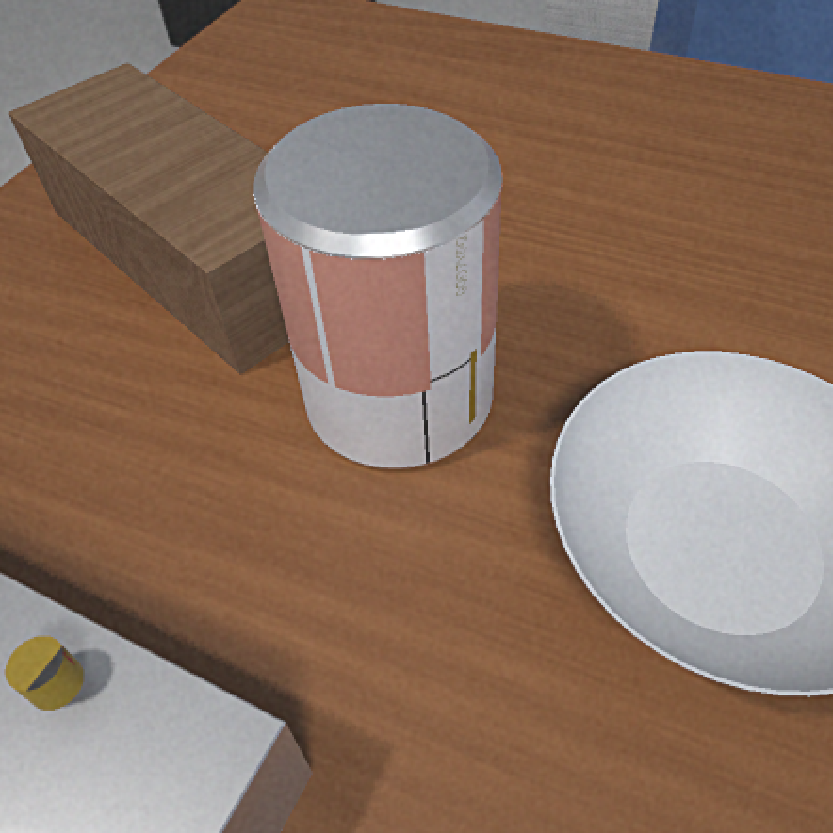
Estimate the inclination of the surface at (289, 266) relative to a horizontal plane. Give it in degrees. 90 degrees
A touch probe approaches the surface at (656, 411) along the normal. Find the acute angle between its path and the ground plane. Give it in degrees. 45 degrees
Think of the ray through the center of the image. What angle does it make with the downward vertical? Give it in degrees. 38 degrees
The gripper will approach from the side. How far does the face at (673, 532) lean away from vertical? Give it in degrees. 90 degrees
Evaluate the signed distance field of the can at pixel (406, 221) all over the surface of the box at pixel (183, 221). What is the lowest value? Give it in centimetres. 1.8 centimetres
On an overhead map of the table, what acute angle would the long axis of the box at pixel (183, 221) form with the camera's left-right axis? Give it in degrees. 46 degrees
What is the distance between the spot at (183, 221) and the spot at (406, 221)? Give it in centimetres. 12.4 centimetres
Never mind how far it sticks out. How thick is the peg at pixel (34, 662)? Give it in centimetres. 1.3 centimetres
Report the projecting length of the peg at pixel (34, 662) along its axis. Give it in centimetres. 1.4 centimetres
